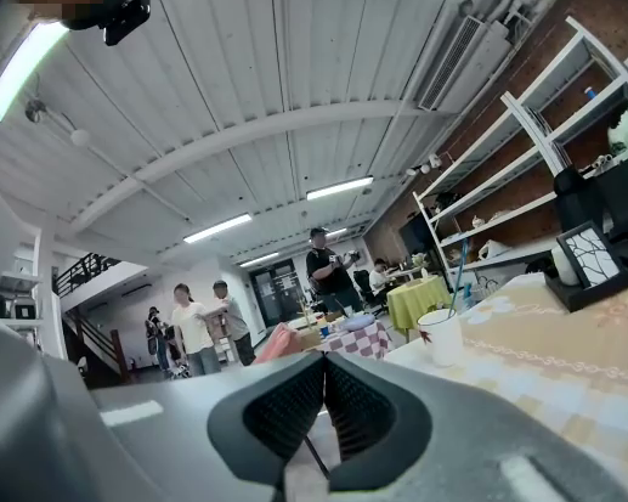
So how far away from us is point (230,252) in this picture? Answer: 4.76 meters
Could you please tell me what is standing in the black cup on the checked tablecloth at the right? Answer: The cup there is actually white, and a thin blue stick is standing in it.
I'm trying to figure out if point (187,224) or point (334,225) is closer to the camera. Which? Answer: point (187,224)
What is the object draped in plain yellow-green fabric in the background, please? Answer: A table with a cloth
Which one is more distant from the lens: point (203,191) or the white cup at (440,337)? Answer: point (203,191)
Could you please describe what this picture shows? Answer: A wide-angle view from behind a dark gripper shows a bright room with several people, cloth-covered tables, shelves along the right wall and a white ceiling with long lights.
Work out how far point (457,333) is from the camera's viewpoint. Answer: 0.25 meters
